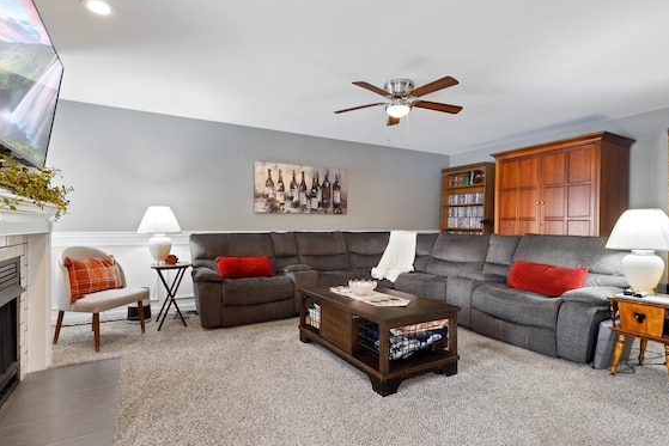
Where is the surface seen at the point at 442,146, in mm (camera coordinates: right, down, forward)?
(1731, -1239, 5950)

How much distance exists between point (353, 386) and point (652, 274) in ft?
7.09

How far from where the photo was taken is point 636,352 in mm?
2960

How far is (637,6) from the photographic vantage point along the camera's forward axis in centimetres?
218

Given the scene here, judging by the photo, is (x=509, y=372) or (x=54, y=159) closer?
(x=509, y=372)

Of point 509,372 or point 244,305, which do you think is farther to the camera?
point 244,305

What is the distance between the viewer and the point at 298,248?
473cm

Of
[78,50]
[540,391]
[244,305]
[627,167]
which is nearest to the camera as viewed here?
[540,391]

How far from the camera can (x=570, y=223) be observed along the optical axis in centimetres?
437

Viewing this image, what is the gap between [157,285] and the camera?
164 inches

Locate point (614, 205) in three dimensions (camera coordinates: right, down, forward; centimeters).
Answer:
(314, -20, 419)

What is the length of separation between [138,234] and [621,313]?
4427mm

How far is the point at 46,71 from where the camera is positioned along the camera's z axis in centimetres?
195

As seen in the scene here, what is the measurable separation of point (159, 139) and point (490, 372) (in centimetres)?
404

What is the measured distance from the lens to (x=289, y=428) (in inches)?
70.3

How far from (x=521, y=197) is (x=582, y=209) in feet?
2.49

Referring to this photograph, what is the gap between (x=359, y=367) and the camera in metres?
2.34

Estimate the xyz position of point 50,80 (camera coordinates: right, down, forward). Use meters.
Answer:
(-1.66, -0.83, 2.08)

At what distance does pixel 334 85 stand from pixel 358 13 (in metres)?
1.12

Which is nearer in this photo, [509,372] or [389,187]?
[509,372]

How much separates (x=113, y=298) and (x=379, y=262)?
3.22 metres

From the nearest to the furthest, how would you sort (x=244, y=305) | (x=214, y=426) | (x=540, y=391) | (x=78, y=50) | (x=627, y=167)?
(x=214, y=426) < (x=540, y=391) < (x=78, y=50) < (x=244, y=305) < (x=627, y=167)

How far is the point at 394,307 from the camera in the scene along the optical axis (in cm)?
246
